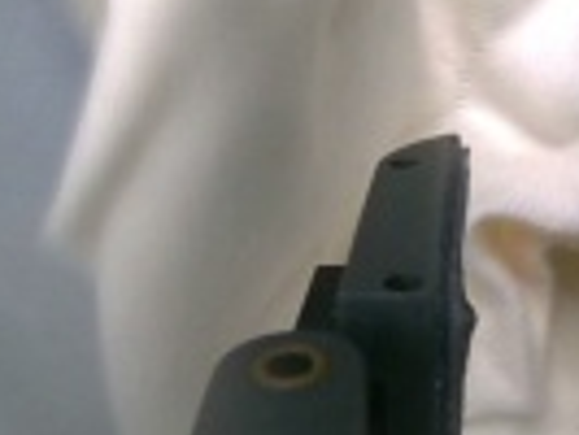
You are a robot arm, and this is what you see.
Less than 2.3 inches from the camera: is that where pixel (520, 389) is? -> no
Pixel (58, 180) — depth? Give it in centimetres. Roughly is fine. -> 17 centimetres
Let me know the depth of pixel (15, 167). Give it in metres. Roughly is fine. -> 0.18 metres
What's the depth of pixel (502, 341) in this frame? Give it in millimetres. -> 103 millimetres
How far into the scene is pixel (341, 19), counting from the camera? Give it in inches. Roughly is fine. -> 4 inches
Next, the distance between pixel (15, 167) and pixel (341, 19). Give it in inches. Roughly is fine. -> 3 inches
